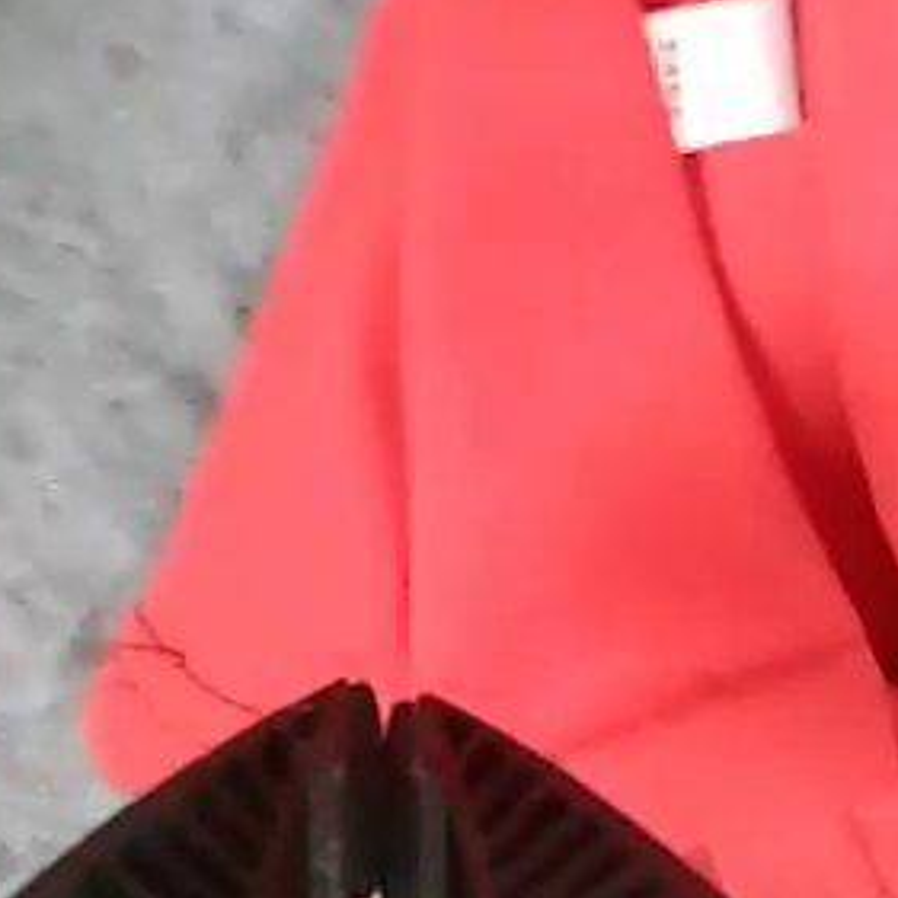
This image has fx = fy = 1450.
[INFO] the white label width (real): 16 mm
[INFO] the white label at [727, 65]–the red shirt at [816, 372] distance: 40 mm
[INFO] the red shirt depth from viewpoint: 183 mm
